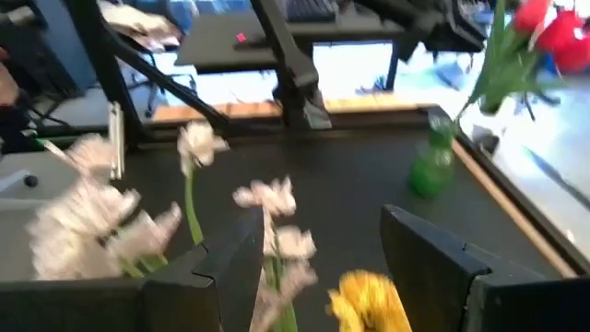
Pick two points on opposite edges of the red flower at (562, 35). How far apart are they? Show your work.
Physical span ≈ 3.2 cm
Opposite edges: (550, 25), (571, 43)
Span in pixels = √((571 − 550)² + (43 − 25)²) = 28 px
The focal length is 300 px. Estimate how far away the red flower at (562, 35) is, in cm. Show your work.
Distance = focal length × physical span ÷ span in pixels = 300 × 3.2 ÷ 28 = 34.3 cm
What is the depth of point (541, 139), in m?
2.316
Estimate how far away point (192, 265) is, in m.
0.064
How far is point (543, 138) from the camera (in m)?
2.328
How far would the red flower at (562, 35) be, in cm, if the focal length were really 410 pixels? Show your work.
Distance = focal length × physical span ÷ span in pixels = 410 × 3.2 ÷ 28 = 46.9 cm
